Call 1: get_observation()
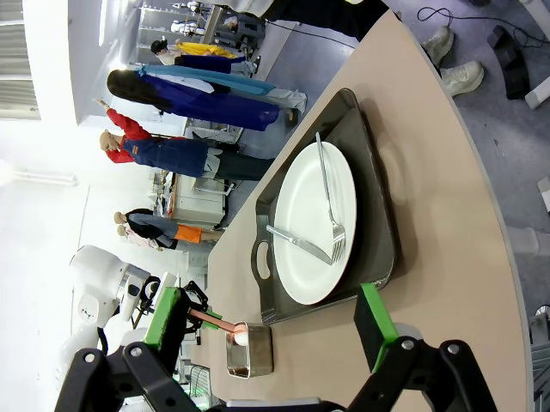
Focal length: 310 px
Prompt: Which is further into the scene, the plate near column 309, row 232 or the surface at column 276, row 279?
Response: surface at column 276, row 279

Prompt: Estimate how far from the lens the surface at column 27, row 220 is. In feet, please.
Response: 11.8

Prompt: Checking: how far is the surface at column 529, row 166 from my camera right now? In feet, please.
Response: 2.7

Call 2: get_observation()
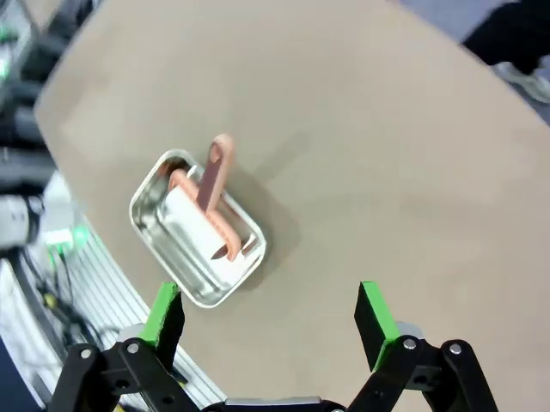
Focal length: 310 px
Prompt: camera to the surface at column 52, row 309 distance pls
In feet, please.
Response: 2.3

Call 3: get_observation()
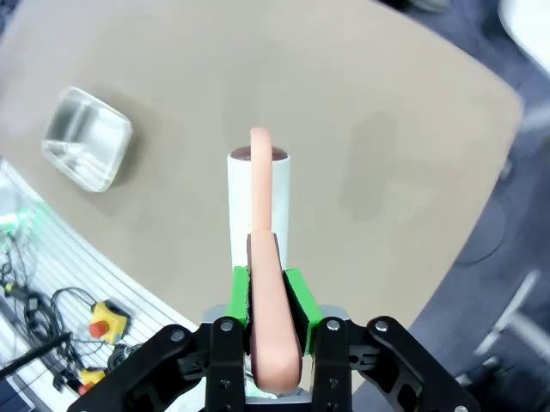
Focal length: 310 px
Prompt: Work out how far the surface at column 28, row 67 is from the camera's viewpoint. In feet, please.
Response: 1.7

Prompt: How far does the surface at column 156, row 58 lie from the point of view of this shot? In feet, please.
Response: 1.5

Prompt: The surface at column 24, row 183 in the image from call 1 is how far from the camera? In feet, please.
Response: 12.2

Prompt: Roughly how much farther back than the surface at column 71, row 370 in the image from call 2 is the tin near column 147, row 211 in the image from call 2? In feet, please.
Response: 1.1

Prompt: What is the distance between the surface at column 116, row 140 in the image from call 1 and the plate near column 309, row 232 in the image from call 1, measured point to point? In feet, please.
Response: 7.8

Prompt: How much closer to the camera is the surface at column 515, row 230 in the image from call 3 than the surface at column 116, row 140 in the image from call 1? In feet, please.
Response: 3.9

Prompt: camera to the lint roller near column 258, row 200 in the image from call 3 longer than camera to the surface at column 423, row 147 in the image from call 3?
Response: Nope.

